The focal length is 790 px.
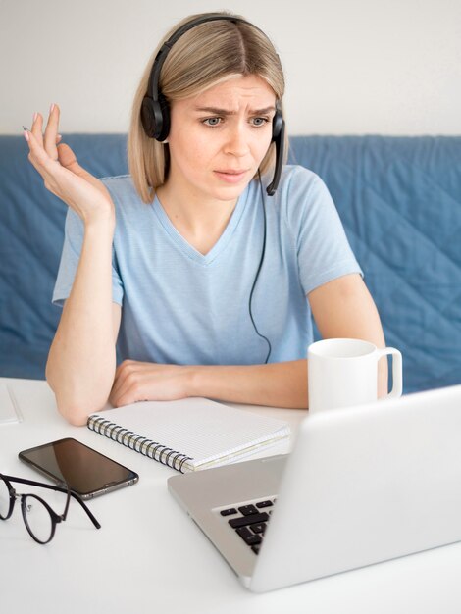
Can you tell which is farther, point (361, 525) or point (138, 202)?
point (138, 202)

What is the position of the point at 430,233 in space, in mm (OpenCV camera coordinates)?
(525, -192, 2070)

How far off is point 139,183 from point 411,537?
0.91m

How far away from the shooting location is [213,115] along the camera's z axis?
1236 mm

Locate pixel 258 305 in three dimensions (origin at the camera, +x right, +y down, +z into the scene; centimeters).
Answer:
(5, 0, 141)

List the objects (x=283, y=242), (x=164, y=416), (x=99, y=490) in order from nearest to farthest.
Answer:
1. (x=99, y=490)
2. (x=164, y=416)
3. (x=283, y=242)

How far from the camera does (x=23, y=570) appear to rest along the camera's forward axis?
0.67 m

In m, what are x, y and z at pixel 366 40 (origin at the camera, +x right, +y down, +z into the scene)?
(0.39, -0.77, 2.29)

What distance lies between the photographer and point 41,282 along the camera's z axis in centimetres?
216

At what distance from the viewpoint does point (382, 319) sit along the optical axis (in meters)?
2.09

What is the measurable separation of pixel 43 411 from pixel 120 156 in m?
1.18

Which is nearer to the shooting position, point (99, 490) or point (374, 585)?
point (374, 585)

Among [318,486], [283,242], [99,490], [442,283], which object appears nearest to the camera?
[318,486]

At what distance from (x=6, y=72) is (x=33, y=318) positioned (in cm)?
79

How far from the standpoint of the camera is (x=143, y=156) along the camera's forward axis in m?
1.41

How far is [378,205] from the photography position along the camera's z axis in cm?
208

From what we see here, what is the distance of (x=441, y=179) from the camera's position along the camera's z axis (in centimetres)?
205

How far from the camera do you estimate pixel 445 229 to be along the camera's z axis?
2.06 metres

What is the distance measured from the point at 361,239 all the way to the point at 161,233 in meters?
0.84

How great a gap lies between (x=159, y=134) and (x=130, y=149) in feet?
0.50

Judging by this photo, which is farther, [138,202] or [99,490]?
[138,202]

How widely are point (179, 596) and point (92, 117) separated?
6.44 feet

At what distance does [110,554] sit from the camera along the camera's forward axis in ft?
2.28
